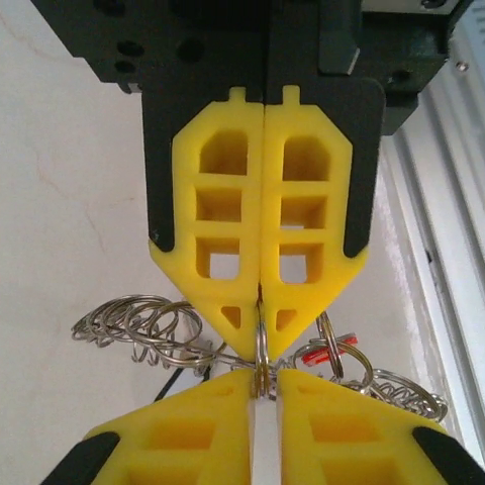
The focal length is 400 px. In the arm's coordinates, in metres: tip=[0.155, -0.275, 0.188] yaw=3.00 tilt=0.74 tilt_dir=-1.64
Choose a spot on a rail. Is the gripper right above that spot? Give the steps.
Rail: pixel (462, 304)
Going straight down, the gripper lands at: (266, 389)
Gap right in the image ≈ 0.120 m
Gap up in the image ≈ 0.040 m
Image right, in the arm's axes = (cos(yaw), sin(yaw)) = (cos(3.00), sin(3.00)) = (-0.990, 0.141)
Image up, in the arm's axes = (-sin(yaw), cos(yaw)) = (-0.141, -0.990)
Move = gap right × image right + gap up × image up = 0.120 × (-0.990, 0.141) + 0.040 × (-0.141, -0.990) = (-0.124, -0.023) m
New position = tip + move = (0.155, -0.275) + (-0.124, -0.023) = (0.031, -0.298) m
Length of the move = √((-0.124)² + (-0.023)²) = 0.126 m
Lined up (within 0.02 m)? 0.126 ≥ 0.02, so no
